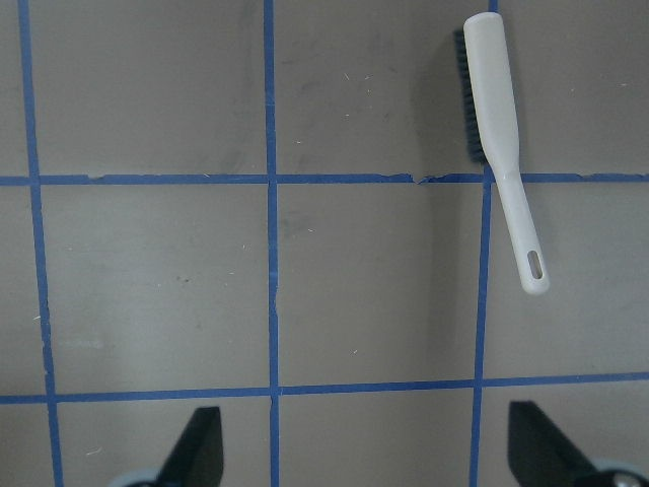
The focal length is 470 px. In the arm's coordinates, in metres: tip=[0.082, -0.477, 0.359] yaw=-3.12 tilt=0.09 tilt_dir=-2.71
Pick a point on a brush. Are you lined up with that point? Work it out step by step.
Brush: pixel (490, 109)
Spot straight below the gripper: (313, 276)
Error right in the image ≈ 0.174 m
Error up in the image ≈ 0.166 m
Image right, in the arm's axes = (cos(yaw), sin(yaw)) = (cos(-3.12), sin(-3.12)) = (-1.000, -0.022)
Image up, in the arm's axes = (-sin(yaw), cos(yaw)) = (0.022, -1.000)
Move = error right × image right + error up × image up = 0.174 × (-1.000, -0.022) + 0.166 × (0.022, -1.000) = (-0.170, -0.170) m
New position = tip + move = (0.082, -0.477) + (-0.170, -0.170) = (-0.088, -0.647) m
Distance to move = √((-0.170)² + (-0.170)²) = 0.240 m
Lined up (within 0.02 m)? 0.240 ≥ 0.02, so no
